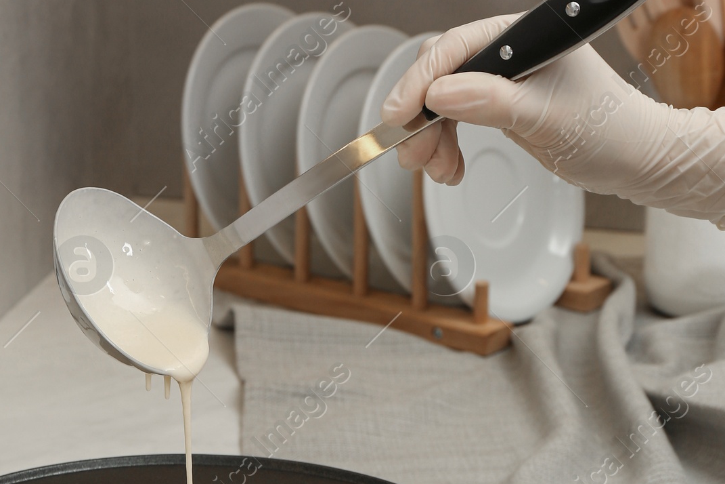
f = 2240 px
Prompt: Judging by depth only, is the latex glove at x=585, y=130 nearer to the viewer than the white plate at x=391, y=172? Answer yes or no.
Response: yes

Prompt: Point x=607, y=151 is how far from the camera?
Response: approximately 101.9 centimetres

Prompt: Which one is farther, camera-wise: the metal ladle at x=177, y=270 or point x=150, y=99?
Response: point x=150, y=99

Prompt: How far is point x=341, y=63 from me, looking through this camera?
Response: approximately 154.5 centimetres

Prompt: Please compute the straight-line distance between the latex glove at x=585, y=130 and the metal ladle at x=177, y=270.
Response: approximately 20.5 centimetres

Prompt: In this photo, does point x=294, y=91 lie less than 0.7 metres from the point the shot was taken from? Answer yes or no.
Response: no

